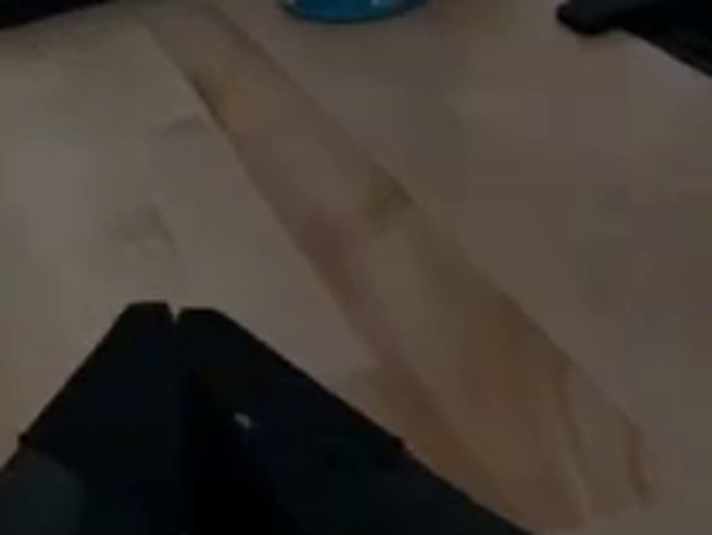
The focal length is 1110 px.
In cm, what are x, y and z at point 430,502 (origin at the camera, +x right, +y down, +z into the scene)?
(0.4, 1.4, 7.2)

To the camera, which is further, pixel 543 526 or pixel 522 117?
pixel 522 117

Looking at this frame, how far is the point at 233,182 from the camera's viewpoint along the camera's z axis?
0.46 m

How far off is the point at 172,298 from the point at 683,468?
171 mm

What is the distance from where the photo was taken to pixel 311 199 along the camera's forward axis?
1.470ft

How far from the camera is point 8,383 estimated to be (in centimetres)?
36.7

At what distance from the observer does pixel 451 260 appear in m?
0.41

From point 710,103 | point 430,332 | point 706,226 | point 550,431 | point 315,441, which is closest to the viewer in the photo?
point 315,441

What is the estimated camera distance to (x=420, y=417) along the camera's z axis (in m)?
0.35

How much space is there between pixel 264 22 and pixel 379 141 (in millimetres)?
143

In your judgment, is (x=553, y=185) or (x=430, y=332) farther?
(x=553, y=185)

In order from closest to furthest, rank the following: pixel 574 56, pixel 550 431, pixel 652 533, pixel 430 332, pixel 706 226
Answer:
pixel 652 533 < pixel 550 431 < pixel 430 332 < pixel 706 226 < pixel 574 56

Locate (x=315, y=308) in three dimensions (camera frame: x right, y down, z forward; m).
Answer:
(-0.016, 0.014, 0.394)

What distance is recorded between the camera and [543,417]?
0.35m

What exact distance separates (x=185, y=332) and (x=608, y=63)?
1.492ft

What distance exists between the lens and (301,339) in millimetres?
381

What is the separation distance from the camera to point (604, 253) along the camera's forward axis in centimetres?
41.2

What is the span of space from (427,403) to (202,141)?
0.620 ft

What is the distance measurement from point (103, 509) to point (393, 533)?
0.02 m

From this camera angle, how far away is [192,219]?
441 millimetres

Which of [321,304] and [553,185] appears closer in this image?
[321,304]

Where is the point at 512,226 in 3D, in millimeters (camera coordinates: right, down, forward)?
(54, -16, 427)

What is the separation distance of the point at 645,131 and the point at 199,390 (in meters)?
0.41
